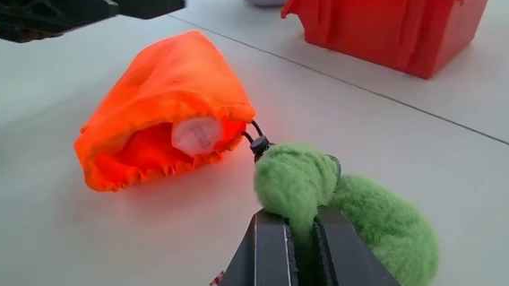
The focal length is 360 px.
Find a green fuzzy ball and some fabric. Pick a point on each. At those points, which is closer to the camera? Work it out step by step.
Green fuzzy ball: at (297, 178), depth ~ 8.4 cm
Fabric: at (179, 80), depth ~ 24.2 cm
Compare the depths: 8.4 < 24.2
Closer: green fuzzy ball
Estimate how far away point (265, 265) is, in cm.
6.6
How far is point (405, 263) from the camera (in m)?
0.09
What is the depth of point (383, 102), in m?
0.31
